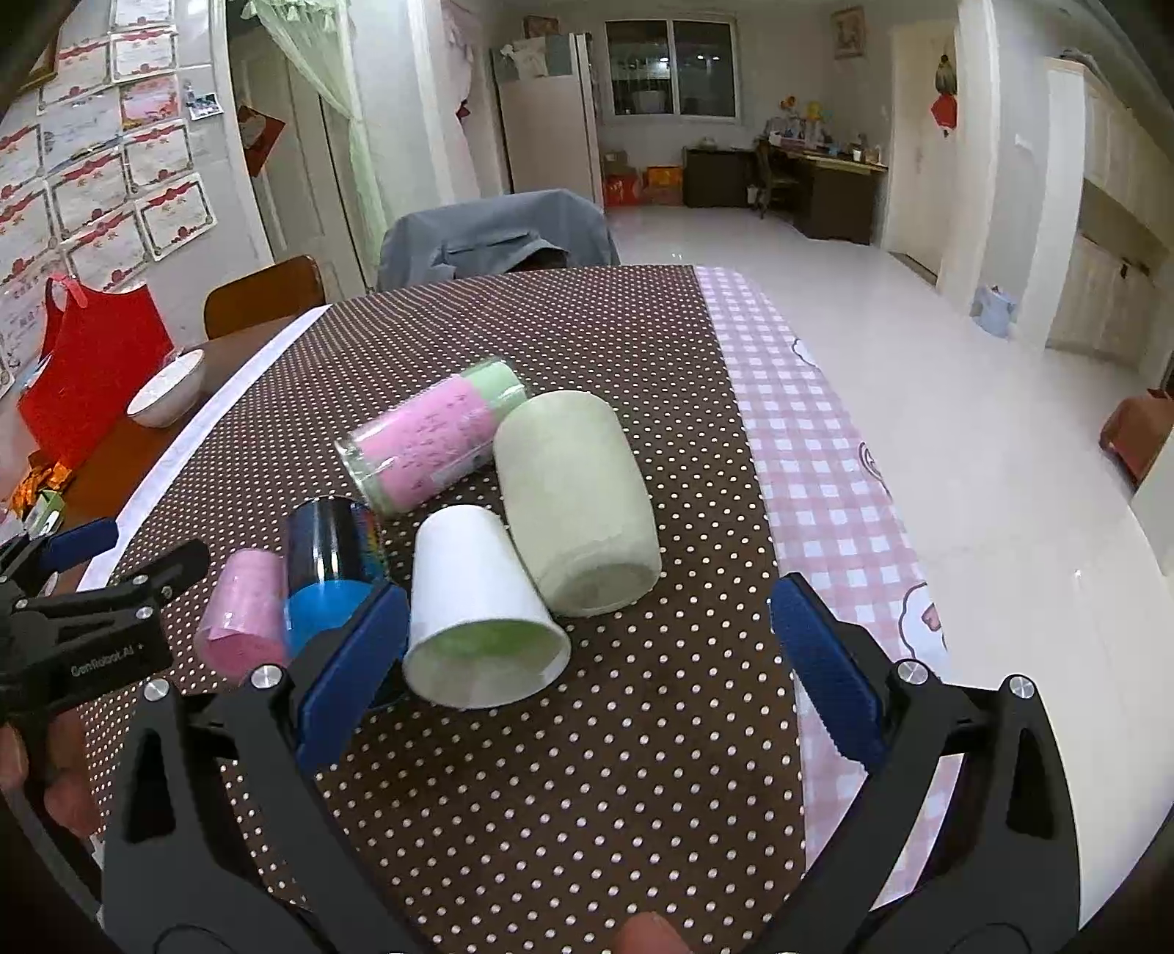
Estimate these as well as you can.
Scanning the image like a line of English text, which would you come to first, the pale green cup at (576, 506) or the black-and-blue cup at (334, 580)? the black-and-blue cup
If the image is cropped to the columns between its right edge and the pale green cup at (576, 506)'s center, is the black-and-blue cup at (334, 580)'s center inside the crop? no
